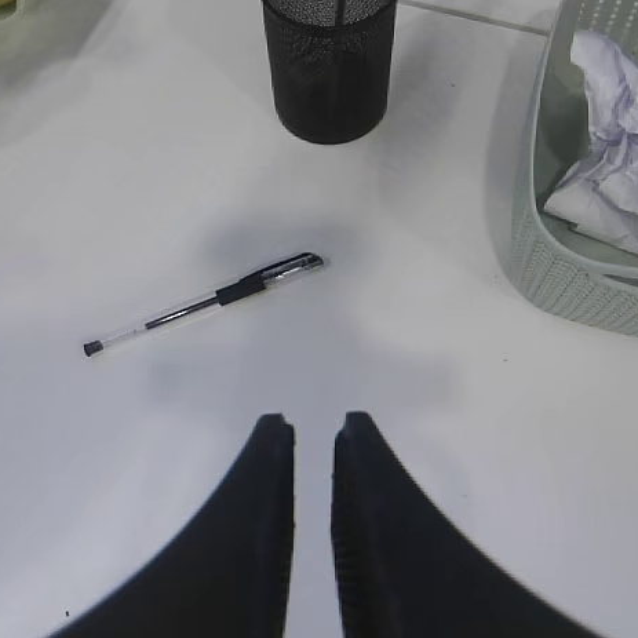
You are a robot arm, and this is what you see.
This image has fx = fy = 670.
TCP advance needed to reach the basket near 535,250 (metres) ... 0.217
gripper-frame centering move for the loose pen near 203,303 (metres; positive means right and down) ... (-0.059, +0.103)
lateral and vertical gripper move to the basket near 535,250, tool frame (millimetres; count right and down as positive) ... (+118, +49)
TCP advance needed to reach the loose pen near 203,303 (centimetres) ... 27.3
